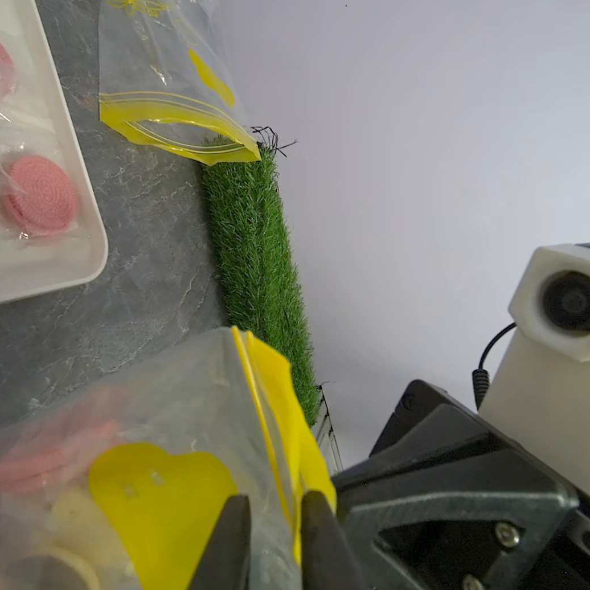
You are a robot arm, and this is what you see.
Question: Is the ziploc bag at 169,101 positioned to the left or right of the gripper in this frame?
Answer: left

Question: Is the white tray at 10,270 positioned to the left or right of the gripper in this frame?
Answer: left

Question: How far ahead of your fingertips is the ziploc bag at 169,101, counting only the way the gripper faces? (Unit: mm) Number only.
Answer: 302

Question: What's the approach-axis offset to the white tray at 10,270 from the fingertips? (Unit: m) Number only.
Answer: 0.136

